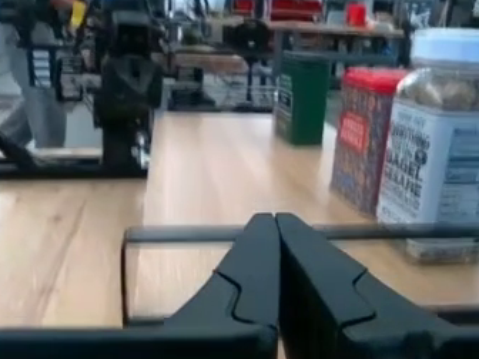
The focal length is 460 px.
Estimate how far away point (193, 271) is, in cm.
19.8
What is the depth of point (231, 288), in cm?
6.9
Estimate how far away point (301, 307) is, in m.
0.078
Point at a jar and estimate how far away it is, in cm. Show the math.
Location: (455, 113)
Endpoints: (437, 223), (469, 30)
Apparent span = √((469 - 437)² + (223 - 30)²) = 196 px
True span ≈ 8.8 cm
Depth = focal length × true span / apparent span = 460 × 8.8 / 196 = 20.7 cm
